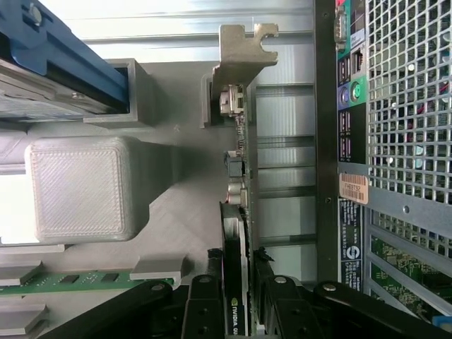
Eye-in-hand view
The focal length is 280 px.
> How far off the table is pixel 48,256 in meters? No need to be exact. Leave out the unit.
0.00
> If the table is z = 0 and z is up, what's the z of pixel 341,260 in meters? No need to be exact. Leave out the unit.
0.02
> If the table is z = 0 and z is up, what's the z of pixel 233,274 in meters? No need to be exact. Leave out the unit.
0.08
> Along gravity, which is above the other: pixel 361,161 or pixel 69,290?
pixel 361,161
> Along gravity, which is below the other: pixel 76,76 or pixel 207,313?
pixel 76,76
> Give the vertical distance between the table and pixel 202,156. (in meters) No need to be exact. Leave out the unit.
0.00
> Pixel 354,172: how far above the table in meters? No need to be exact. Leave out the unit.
0.04
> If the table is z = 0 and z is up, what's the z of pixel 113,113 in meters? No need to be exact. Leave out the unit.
0.04
